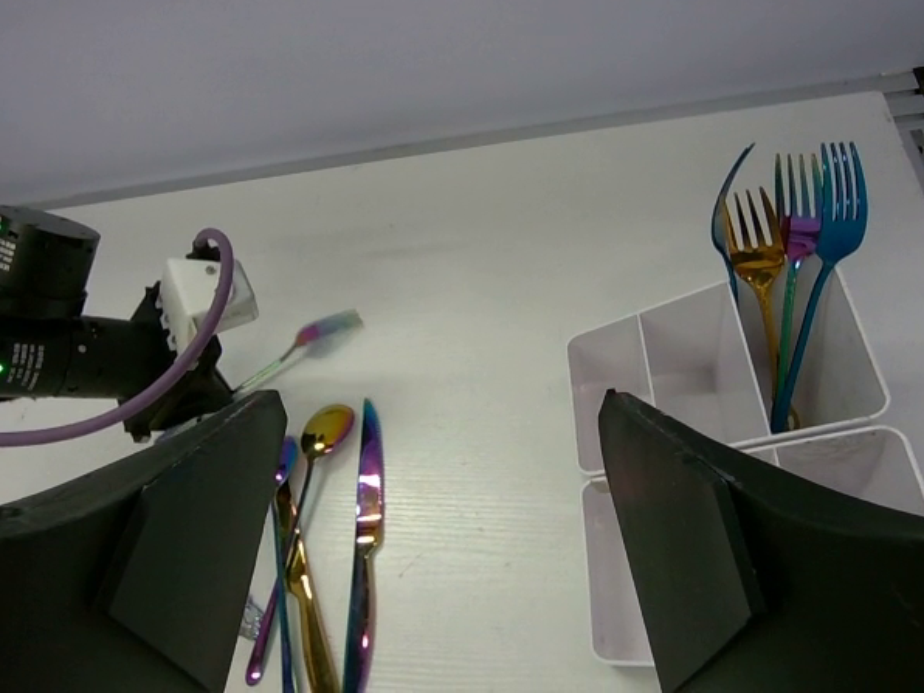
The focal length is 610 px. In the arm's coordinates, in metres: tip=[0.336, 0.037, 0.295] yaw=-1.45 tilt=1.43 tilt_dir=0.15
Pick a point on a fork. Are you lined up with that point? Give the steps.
Fork: pixel (844, 188)
Spot straight below the gripper: (566, 590)
Gap right in the image ≈ 0.168 m
Gap up in the image ≈ 0.148 m
Image right, in the arm's axes = (cos(yaw), sin(yaw)) = (cos(-1.45), sin(-1.45)) = (0.121, -0.993)
Image up, in the arm's axes = (-sin(yaw), cos(yaw)) = (0.993, 0.121)
Move = gap right * image right + gap up * image up = 0.168 * (0.121, -0.993) + 0.148 * (0.993, 0.121) = (0.167, -0.149) m
Target = tip + move = (0.336, 0.037) + (0.167, -0.149) = (0.503, -0.112) m
Distance to move = sqrt(0.167^2 + (-0.149)^2) = 0.224 m
Lined up (within 0.02 m)? 0.224 >= 0.02, so no
